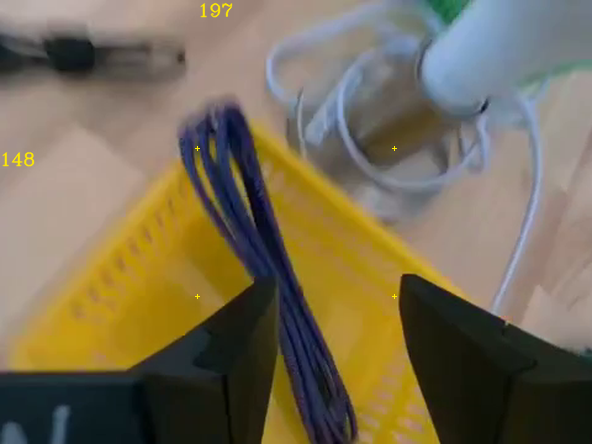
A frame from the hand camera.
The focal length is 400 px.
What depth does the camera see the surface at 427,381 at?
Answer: 8.8cm
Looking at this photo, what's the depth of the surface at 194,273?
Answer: 19.3cm
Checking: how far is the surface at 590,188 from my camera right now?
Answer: 30.7cm
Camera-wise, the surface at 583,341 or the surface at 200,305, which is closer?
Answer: The surface at 200,305
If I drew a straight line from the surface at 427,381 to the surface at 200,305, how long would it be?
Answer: 12.8cm
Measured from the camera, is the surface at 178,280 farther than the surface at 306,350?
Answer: Yes
